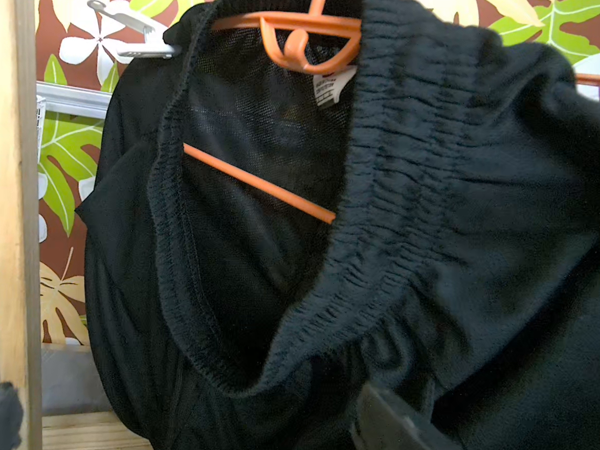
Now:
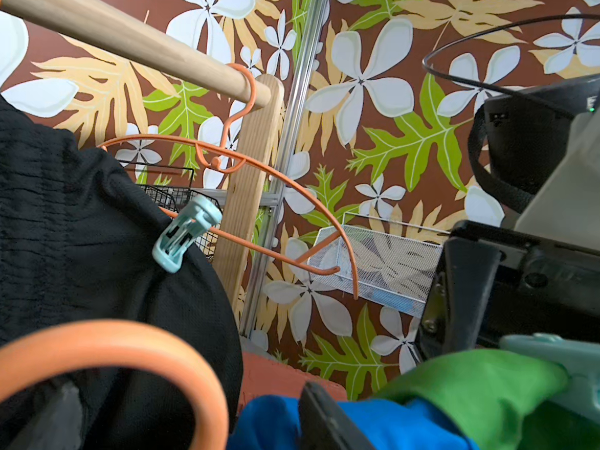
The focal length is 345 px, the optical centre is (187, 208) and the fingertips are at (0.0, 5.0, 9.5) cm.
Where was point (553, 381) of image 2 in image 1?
out of view
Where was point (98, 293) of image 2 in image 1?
[486, 248]
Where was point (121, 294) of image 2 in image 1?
[527, 258]
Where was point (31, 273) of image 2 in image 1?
[403, 202]
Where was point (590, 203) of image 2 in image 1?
out of view
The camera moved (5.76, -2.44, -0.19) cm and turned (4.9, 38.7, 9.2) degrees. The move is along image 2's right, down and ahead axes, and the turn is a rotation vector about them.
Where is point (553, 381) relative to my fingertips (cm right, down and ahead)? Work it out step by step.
Match in image 1: out of view, so can't triangulate
Depth: about 11.8 cm
Right of the camera: about 12.6 cm
Down from the camera: about 5.6 cm
From the fingertips = (right, down, depth) - fingertips = (12.6, 5.6, 11.8) - (0.0, 5.0, 9.5) = (12.6, 0.6, 2.3) cm
Would closing now pinch that exact spot? no
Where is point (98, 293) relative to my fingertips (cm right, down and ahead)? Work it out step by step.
Match in image 1: (486, 248)
Lens distortion: small
Corrected for the turn = (486, 248) rotated by (-4.9, -38.7, -9.2) degrees = (206, 245)
Parallax in x = 206 - 98 = 108 px
Pixels from centre = 206 - 187 = 19 px
Depth = (focal length * move right - pixels from centre * move ahead) / parallax = (345 * 5.76 - 19 * (-0.19)) / 108 = (1987.2 - (-3.61)) / 108 = 1990.81 / 108 = 18.4 cm
Right of the camera: about -4.7 cm
Down from the camera: about 4.3 cm
From the fingertips = (right, down, depth) - fingertips = (-4.7, 4.3, 18.4) - (0.0, 5.0, 9.5) = (-4.7, -0.7, 8.9) cm
Would closing now pinch that exact spot? no
